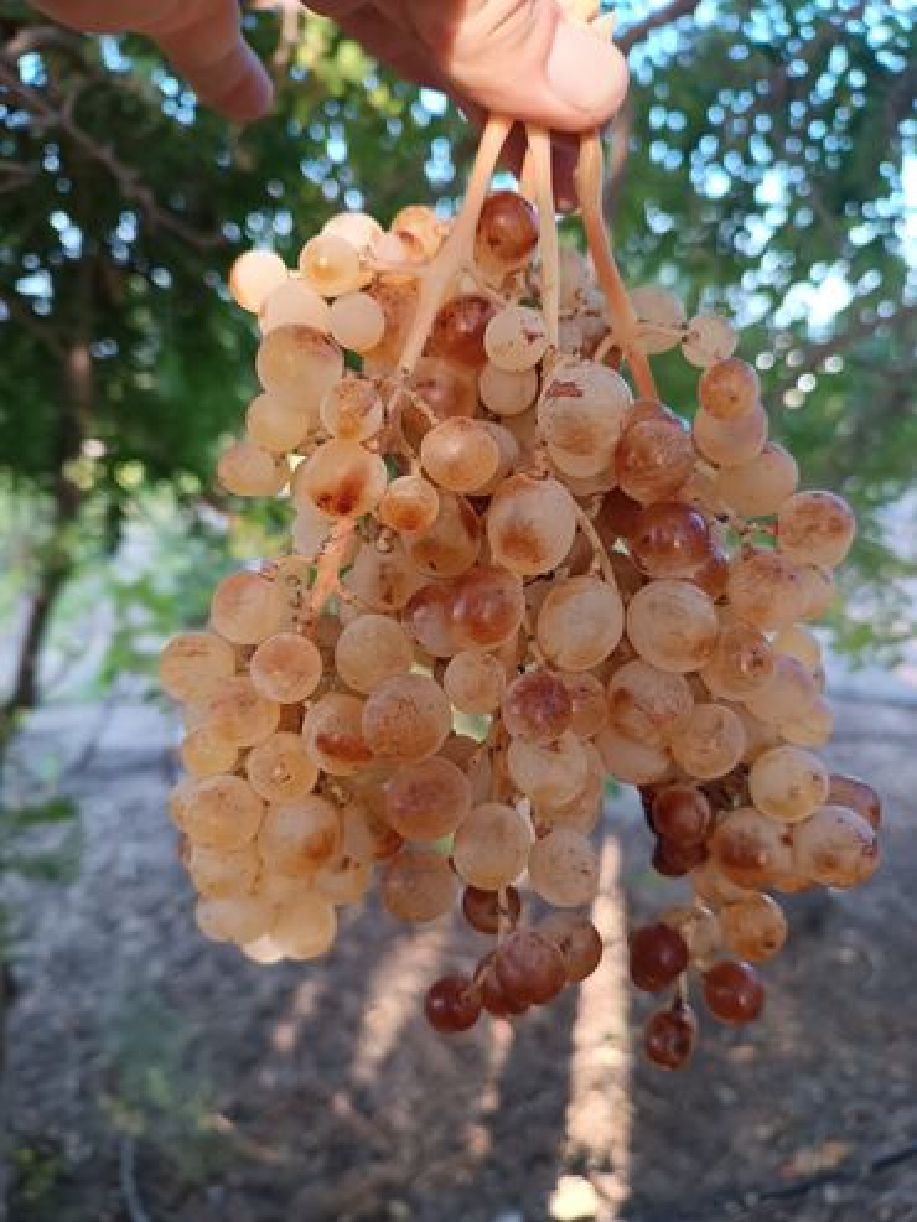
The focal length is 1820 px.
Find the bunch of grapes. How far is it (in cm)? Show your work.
Position in the image: (511, 618)
Opposite edges: (429, 209), (660, 1064)
Span in the image = sqrt((660 - 429)^2 + (1064 - 209)^2) = 886 px
True span ≈ 18.6 cm
Depth = focal length * true span / span in the image = 1820 * 18.6 / 886 = 38.2 cm
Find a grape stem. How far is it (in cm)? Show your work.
Position in the image: (608, 261)
Opposite edges: (581, 137), (645, 397)
Span in the image = sqrt((645 - 581)^2 + (397 - 137)^2) = 268 px
True span ≈ 5.8 cm
Depth = focal length * true span / span in the image = 1820 * 5.8 / 268 = 39.4 cm
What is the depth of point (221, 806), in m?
0.384
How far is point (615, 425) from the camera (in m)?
0.361
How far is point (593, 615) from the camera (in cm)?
36.0
